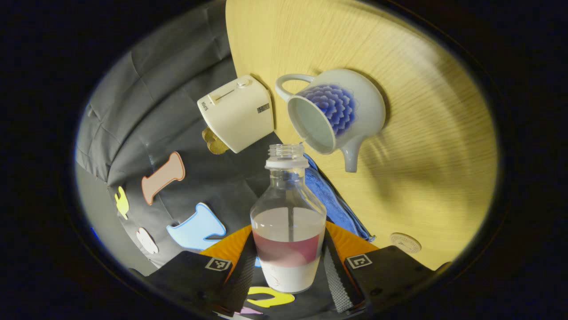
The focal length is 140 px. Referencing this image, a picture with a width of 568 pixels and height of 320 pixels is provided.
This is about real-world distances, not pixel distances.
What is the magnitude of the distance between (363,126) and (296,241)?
11.5 centimetres

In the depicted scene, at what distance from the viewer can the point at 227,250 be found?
0.261ft

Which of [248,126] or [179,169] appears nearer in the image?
[248,126]

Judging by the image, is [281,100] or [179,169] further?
[179,169]

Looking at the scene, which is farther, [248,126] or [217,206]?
[217,206]

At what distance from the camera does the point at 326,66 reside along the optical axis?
0.423 ft

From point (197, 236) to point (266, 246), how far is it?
548 millimetres

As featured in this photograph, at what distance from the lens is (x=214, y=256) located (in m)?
0.069

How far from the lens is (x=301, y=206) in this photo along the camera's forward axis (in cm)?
9.4

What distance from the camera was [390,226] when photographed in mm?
222

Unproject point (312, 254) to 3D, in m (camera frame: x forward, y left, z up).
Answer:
(0.090, -0.023, -0.085)

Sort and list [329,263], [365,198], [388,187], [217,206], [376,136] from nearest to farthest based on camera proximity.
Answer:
[329,263], [376,136], [388,187], [365,198], [217,206]

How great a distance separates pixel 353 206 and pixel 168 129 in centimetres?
84.7

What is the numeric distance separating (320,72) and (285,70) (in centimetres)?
8.4

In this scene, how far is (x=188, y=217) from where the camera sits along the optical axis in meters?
0.441

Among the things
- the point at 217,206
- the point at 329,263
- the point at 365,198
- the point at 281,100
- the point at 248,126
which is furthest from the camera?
the point at 217,206

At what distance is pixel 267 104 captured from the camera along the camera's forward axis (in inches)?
13.11

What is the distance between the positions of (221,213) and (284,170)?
1.574 feet

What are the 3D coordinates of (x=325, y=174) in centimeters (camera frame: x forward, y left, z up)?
(38.5, -11.6, -3.9)

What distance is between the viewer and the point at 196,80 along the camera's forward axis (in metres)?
0.409

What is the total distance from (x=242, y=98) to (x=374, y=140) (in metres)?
0.289

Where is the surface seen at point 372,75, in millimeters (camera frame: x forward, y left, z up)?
(92, -86, 95)

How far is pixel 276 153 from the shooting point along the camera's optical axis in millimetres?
102
